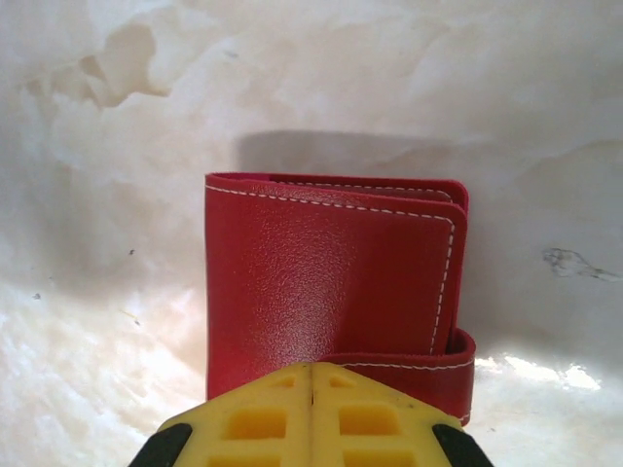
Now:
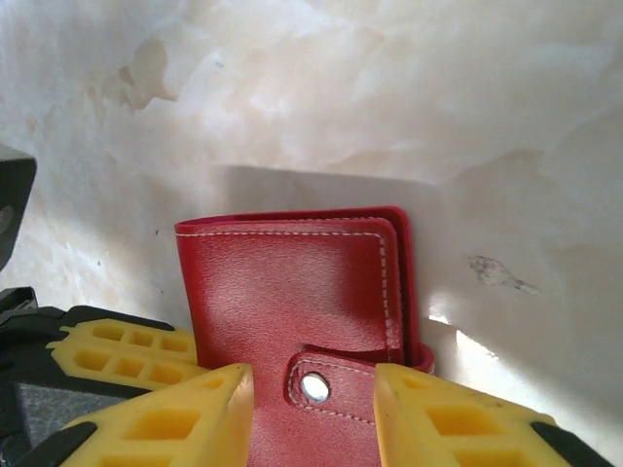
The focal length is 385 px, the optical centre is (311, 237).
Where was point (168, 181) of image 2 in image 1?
[152, 190]
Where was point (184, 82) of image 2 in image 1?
[180, 74]
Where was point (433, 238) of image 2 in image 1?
[502, 234]
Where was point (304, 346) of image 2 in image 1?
moved
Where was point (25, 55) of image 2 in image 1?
out of view
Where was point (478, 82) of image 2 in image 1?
[556, 74]
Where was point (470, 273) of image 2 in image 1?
[543, 266]
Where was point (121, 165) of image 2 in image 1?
[78, 175]
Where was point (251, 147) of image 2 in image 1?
[273, 146]
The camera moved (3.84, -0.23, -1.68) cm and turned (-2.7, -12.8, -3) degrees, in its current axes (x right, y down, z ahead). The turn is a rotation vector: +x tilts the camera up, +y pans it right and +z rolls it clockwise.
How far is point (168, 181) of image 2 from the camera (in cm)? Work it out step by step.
Same point in image 1: (152, 190)
Lens distortion: small
Without the rotation = (152, 190) rotated by (2.7, 12.8, 3) degrees = (248, 169)
Disparity in x = 248 - 168 = 80 px
Pixels from centre = 248 - 311 = -63 px
Depth = (focal length · move right - pixels from centre · move ahead) / disparity = (385 · 3.84 - (-63) · (-1.68)) / 80 = (1478.4 - 105.84) / 80 = 1372.56 / 80 = 17.2 cm
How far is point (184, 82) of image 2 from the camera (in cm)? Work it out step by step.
Same point in image 1: (180, 74)
Lens distortion: small
Without the rotation = (180, 74) rotated by (2.7, 12.8, 3) degrees = (278, 56)
Disparity in x = 278 - 184 = 94 px
Pixels from centre = 278 - 311 = -33 px
Depth = (focal length · move right - pixels from centre · move ahead) / disparity = (385 · 3.84 - (-33) · (-1.68)) / 94 = (1478.4 - 55.44) / 94 = 1422.96 / 94 = 15.1 cm
